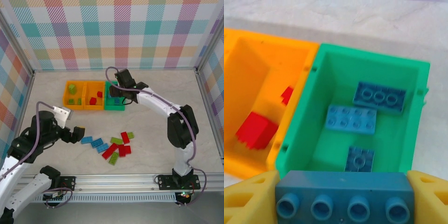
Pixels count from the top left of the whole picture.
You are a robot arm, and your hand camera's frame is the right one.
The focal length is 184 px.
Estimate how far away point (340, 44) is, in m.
0.300
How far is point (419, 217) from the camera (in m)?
0.060
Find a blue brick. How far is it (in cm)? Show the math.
Location: (333, 187)
Edges: (276, 197), (414, 197)
Size in pixels = 414 - 276 = 138 px
Actual size ≈ 5.2 cm
Distance = focal length * actual size / size in pixels = 184 * 5.2 / 138 = 6.9 cm
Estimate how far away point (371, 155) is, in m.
0.217
